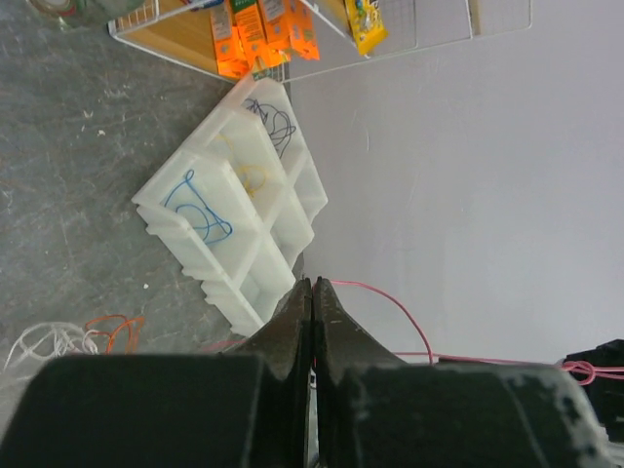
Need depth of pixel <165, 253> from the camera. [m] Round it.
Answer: 0.55
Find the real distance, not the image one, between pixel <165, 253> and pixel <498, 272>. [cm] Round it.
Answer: 66
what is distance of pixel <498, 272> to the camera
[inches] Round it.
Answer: 32
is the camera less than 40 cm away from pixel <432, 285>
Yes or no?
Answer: No.
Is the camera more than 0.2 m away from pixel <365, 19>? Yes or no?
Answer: Yes.
